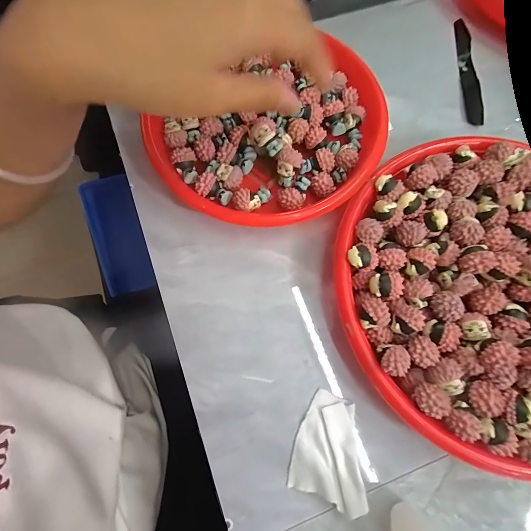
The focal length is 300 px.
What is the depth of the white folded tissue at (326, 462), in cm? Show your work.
Opposite edges: (346, 400), (301, 491)
Physical span across the view: about 6.7 cm
Span in pixels = sqrt((346 - 301)^2 + (491 - 400)^2) = 102 px
Depth = focal length * physical span / span in pixels = 300 * 6.7 / 102 = 19.7 cm
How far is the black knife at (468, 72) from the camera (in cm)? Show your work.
Opposite edges: (459, 18), (476, 126)
Physical span across the view: about 10.7 cm
Span in pixels = sqrt((476 - 459)^2 + (126 - 18)^2) = 109 px
Depth = focal length * physical span / span in pixels = 300 * 10.7 / 109 = 29.4 cm
